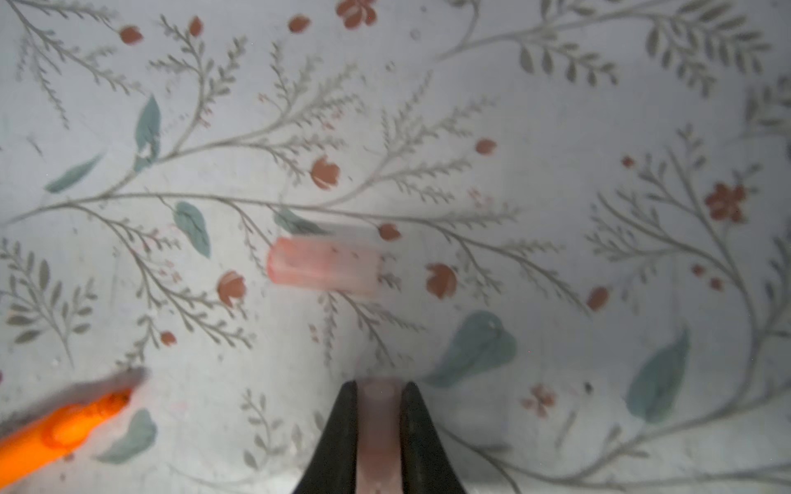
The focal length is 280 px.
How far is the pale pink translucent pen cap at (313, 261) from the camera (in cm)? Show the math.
Real span ≈ 4.0 cm
Endpoints: (268, 255), (379, 272)
Span in pixels = sqrt((379 - 268)^2 + (272 - 255)^2) = 112 px
Distance = focal length * real span / span in pixels = 280 * 4.0 / 112 = 10.0 cm
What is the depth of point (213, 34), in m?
0.11
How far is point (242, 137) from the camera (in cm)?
10.6
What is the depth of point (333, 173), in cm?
10.2
